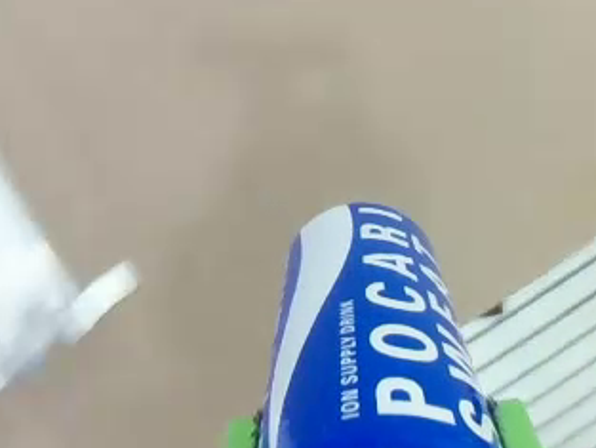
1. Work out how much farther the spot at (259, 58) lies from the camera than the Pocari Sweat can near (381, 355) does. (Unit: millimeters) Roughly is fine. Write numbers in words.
Two hundred seventy-seven millimetres
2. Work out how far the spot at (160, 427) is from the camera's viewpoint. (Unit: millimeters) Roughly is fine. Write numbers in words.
Four hundred thirty-nine millimetres
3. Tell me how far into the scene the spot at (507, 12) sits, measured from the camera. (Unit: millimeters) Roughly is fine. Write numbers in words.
Four hundred nine millimetres
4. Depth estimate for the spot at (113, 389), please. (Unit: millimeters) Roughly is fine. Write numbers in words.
Four hundred thirty-two millimetres
